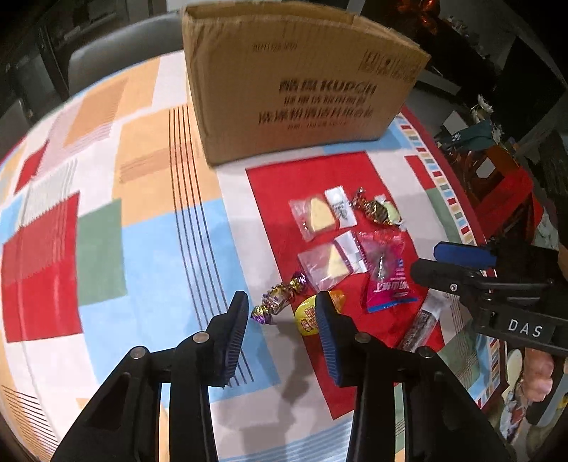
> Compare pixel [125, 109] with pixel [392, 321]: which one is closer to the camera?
Pixel [392, 321]
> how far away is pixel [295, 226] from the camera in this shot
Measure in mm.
208 millimeters
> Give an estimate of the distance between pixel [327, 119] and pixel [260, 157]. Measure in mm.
85 millimeters
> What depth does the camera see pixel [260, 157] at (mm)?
229 millimeters
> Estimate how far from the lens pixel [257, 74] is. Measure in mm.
127 millimeters
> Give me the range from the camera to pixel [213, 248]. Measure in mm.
190 millimeters
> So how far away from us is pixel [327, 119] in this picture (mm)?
199 millimeters
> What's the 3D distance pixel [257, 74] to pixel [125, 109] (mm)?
275 millimeters
